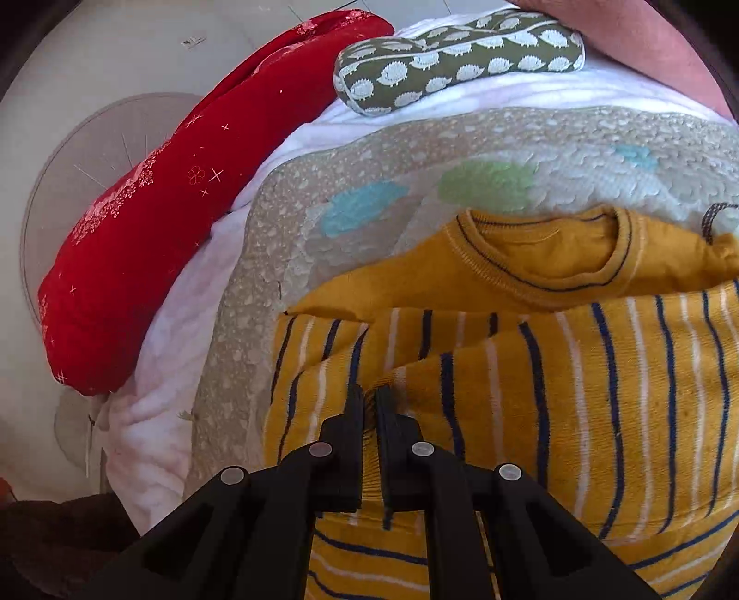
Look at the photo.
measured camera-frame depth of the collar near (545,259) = 15.5 centimetres.
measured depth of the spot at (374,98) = 30.6 centimetres.
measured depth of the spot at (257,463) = 21.5 centimetres.
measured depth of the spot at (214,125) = 35.3 centimetres.
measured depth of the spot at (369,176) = 27.7 centimetres.
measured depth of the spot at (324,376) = 17.6 centimetres.
